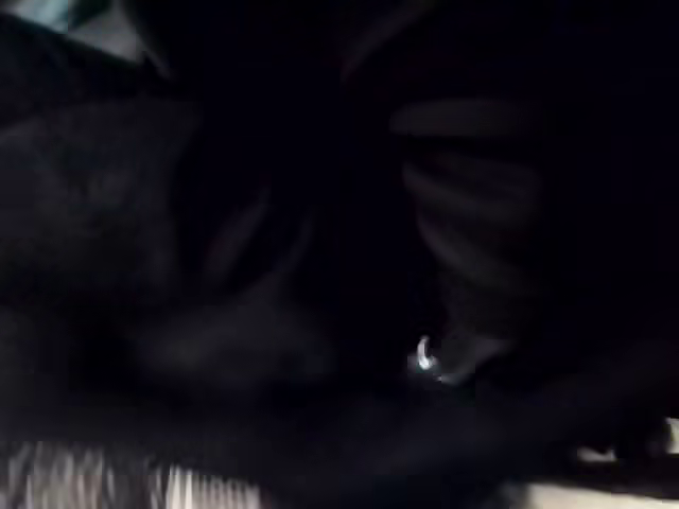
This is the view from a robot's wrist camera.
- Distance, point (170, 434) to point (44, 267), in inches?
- roughly 1.7 in
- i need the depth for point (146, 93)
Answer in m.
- roughly 0.078 m
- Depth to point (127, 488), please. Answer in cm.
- roughly 11.4 cm
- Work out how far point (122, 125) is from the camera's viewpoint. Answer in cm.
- roughly 7.3 cm
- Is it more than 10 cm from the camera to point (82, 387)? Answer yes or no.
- no
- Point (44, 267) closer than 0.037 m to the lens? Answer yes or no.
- no
